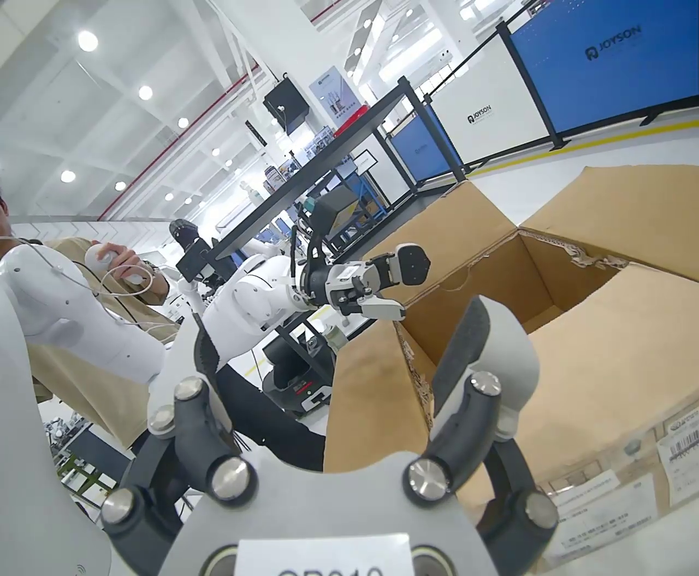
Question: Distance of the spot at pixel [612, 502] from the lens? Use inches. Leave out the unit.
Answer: 6

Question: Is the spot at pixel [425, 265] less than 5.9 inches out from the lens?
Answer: No.

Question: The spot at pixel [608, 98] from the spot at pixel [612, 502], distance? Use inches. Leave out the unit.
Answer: 110

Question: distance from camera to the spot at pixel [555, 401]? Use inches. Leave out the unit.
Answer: 8

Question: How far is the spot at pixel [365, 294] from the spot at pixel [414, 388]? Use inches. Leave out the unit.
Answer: 5

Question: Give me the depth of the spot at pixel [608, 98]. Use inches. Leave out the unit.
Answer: 67

